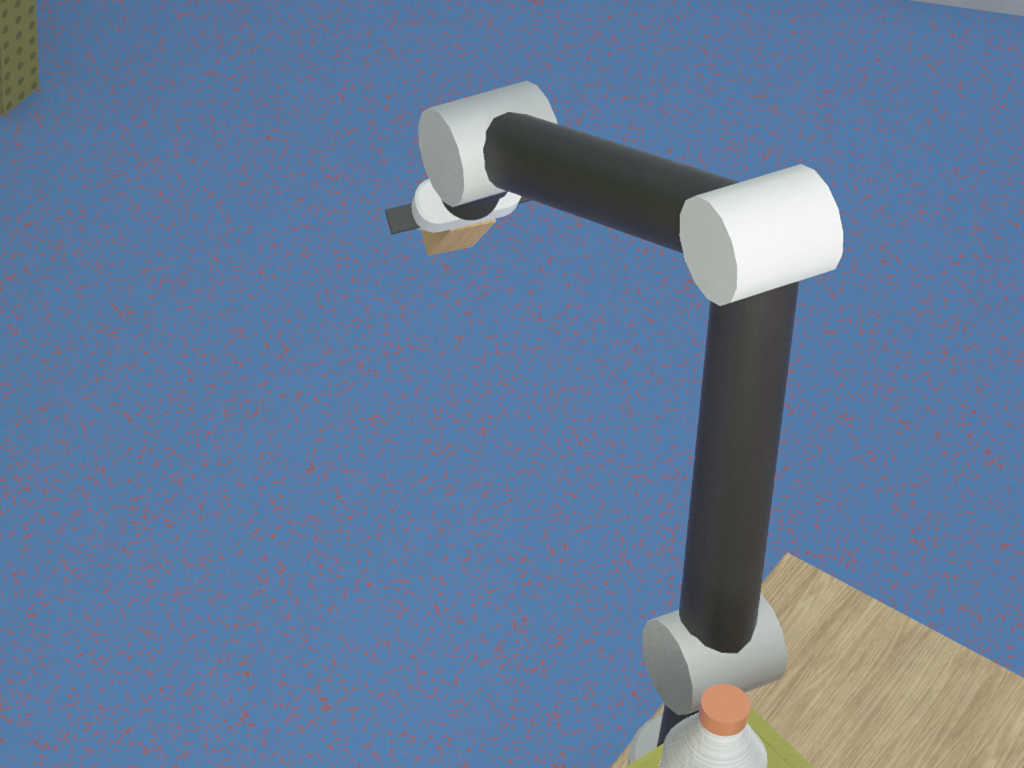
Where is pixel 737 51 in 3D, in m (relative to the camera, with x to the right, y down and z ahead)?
(0.326, -0.480, 4.513)

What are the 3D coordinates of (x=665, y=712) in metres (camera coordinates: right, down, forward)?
(0.116, 0.248, 2.356)

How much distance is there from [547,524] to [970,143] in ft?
3.20

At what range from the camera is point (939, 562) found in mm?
3852

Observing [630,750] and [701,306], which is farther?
[701,306]

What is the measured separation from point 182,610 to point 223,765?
234 mm

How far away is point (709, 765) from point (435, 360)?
7.080ft

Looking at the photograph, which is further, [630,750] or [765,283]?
[630,750]

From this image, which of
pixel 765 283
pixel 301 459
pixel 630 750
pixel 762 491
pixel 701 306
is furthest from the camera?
pixel 701 306

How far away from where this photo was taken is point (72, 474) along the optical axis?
383.8 cm

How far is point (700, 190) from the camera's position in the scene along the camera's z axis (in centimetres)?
207.1

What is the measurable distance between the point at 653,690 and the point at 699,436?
5.081ft

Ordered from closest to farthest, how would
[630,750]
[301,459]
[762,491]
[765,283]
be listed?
1. [765,283]
2. [762,491]
3. [630,750]
4. [301,459]

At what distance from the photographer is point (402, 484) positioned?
3.87 m

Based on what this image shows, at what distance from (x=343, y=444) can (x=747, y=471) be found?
5.891 ft

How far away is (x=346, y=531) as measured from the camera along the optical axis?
380.9cm

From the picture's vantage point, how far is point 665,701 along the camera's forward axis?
7.590 ft

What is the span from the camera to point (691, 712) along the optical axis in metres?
2.29

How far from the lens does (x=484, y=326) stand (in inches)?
160.50

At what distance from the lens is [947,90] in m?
4.49

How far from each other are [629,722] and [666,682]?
134.8cm

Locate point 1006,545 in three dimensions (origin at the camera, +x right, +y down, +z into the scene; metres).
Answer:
(0.614, 0.201, 3.881)
